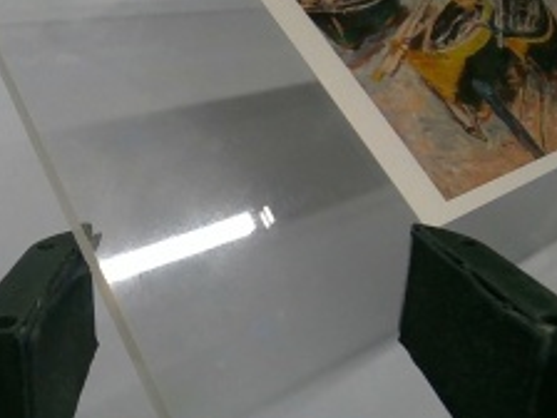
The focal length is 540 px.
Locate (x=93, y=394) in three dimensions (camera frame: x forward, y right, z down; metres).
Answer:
(0.141, -0.051, 0.051)

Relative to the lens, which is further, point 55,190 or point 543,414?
point 55,190

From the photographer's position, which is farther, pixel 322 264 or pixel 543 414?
pixel 322 264

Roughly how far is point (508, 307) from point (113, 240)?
13.0cm

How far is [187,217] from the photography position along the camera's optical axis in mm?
196

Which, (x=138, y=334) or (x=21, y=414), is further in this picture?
(x=138, y=334)

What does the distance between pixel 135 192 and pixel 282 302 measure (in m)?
0.066

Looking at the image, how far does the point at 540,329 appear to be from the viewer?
0.075 meters

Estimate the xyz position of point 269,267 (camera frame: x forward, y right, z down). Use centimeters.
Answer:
(19.7, -0.4, 2.1)

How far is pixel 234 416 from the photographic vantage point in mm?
156

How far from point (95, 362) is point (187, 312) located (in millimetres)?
35

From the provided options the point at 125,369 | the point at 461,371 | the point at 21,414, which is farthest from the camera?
the point at 125,369

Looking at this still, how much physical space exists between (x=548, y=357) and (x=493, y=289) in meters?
0.013

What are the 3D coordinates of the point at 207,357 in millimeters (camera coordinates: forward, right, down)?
(164, -22, 46)

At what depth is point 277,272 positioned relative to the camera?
0.647ft

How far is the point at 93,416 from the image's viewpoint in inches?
5.42

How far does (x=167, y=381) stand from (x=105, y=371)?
0.019m

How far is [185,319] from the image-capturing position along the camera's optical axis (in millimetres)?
169

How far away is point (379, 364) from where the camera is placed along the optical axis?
0.620 ft

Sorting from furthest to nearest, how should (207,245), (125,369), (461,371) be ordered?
(207,245), (125,369), (461,371)

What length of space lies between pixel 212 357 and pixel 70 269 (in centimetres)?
8.9

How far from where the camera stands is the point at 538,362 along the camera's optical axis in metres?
0.074

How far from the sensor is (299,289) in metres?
0.196
